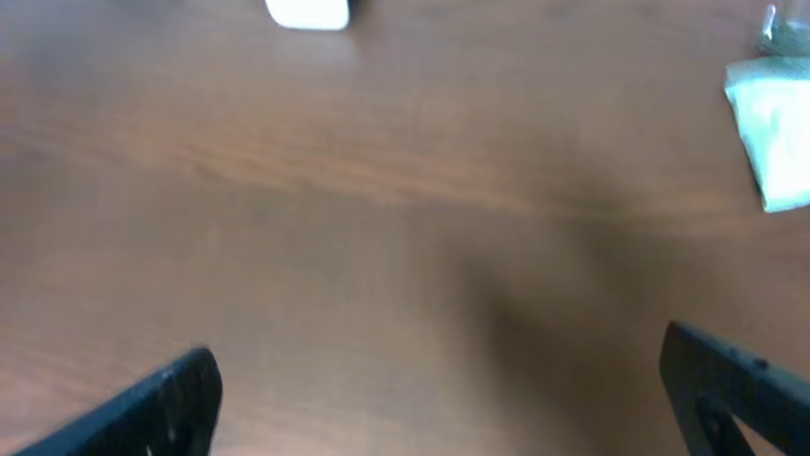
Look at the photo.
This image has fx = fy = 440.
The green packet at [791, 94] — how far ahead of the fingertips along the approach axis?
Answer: 274mm
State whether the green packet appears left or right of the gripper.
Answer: right
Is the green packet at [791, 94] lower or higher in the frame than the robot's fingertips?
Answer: higher
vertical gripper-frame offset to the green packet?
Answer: 16mm up
